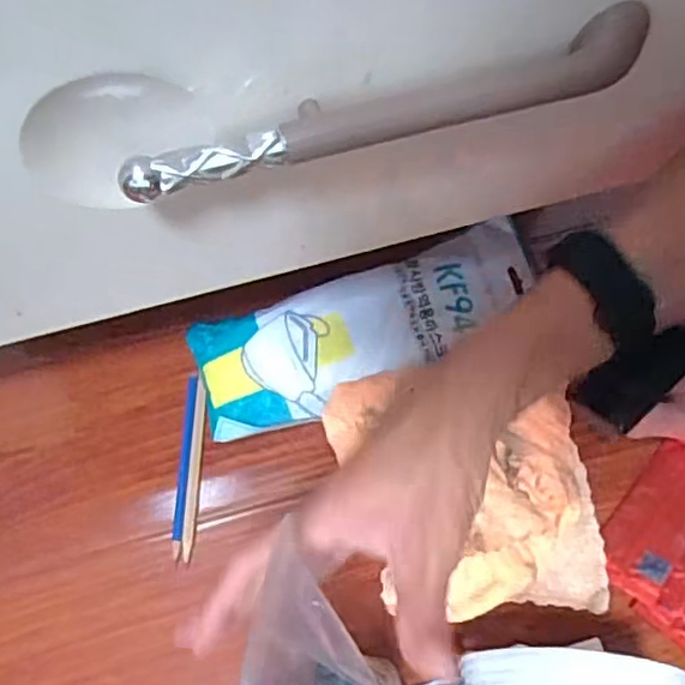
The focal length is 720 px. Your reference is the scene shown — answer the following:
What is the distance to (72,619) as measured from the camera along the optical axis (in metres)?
0.446

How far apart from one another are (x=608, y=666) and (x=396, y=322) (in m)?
0.255

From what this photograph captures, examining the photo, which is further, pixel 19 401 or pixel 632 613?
pixel 19 401

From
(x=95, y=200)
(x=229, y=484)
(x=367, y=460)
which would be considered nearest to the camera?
(x=95, y=200)

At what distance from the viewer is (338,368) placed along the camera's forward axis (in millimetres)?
504

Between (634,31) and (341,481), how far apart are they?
0.727 feet

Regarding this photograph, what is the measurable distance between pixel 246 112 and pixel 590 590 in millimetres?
348

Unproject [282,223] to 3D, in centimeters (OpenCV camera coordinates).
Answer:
(-2.9, -5.7, 34.5)

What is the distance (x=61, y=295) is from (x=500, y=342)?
21.0 centimetres

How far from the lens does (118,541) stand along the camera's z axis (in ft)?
1.540

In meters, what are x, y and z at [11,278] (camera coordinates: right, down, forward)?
(-0.149, -0.029, 0.326)

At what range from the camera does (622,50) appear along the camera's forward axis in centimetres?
28.4

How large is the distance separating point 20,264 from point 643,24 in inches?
10.86

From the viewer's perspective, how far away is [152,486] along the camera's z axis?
486 mm

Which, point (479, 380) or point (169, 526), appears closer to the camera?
point (479, 380)

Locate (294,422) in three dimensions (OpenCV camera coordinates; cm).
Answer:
(-3.3, 5.5, 49.3)

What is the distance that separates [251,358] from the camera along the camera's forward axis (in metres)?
0.497

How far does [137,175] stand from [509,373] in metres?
0.183

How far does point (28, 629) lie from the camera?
1.458 feet

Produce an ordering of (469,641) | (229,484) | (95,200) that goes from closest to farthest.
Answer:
(95,200) < (469,641) < (229,484)

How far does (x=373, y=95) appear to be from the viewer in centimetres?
28.1

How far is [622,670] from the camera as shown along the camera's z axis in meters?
0.353

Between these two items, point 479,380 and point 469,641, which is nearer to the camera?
point 479,380
